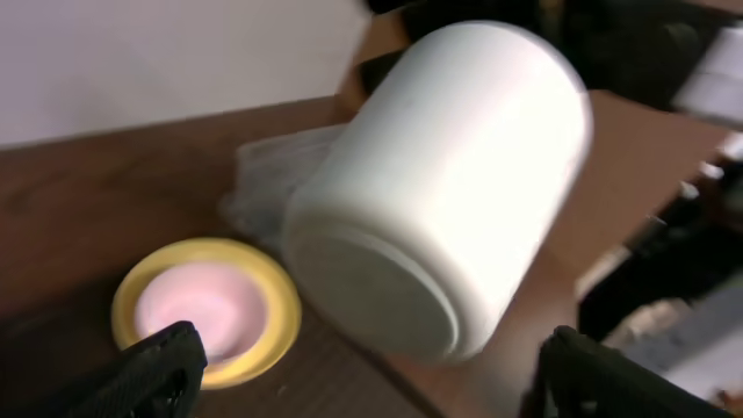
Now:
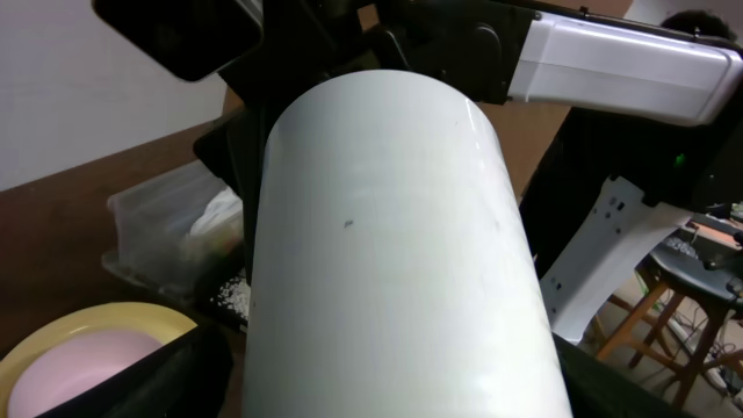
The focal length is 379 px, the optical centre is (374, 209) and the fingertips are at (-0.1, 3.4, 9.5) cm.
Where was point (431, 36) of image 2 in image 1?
[612, 25]
